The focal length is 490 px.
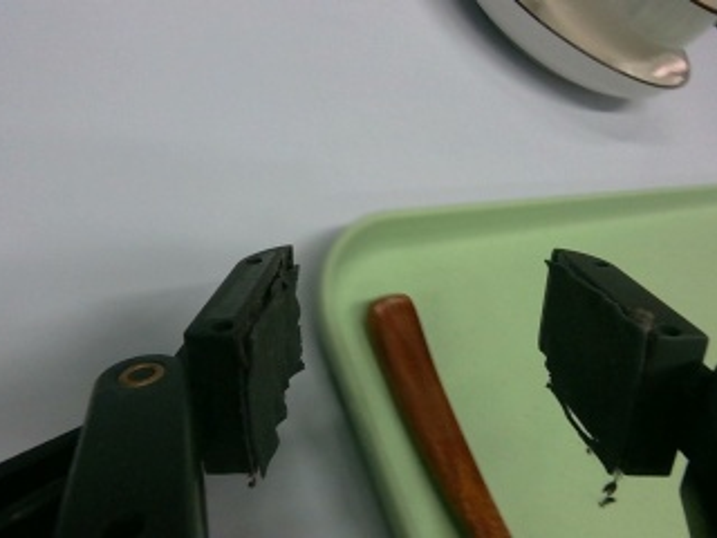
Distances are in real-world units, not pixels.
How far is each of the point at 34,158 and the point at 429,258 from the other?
11.6 cm

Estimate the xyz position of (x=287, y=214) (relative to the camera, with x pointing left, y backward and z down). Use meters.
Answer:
(0.022, -0.155, -0.017)

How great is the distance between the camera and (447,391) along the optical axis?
0.451 ft

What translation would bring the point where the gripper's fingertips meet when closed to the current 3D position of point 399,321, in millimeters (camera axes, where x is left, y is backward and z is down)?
(3, -26, 8)

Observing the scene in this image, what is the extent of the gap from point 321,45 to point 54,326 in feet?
0.509

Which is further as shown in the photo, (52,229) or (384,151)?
(384,151)

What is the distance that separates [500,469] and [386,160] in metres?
0.115

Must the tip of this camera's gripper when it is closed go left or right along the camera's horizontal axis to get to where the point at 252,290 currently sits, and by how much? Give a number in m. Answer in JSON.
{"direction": "left", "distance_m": 0.032}

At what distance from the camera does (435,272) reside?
6.24 inches

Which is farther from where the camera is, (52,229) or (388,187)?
(388,187)

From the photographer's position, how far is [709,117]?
0.366m

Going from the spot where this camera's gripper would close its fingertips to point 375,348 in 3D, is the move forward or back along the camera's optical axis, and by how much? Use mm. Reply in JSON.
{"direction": "forward", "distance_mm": 23}

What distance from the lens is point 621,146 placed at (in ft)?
0.911

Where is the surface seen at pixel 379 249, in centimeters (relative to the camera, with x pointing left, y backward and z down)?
(-0.7, -15.1, -0.6)

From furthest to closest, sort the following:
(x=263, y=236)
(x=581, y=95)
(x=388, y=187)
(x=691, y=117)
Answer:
(x=691, y=117) → (x=581, y=95) → (x=388, y=187) → (x=263, y=236)

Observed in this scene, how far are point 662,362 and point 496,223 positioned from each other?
11.4 cm

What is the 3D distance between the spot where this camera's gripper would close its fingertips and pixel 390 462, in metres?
0.042

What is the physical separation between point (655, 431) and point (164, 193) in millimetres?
131

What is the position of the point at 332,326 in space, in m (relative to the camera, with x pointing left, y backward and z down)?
(0.007, -0.129, 0.015)

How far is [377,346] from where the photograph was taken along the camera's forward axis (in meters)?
0.135

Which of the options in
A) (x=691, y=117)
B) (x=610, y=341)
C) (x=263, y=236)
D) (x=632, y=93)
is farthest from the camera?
(x=691, y=117)

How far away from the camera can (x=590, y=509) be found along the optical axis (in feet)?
0.451

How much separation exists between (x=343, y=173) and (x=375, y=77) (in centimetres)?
6.4

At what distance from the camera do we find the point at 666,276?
0.714 feet

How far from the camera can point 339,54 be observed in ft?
0.688

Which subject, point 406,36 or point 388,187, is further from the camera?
point 406,36

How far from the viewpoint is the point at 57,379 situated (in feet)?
0.350
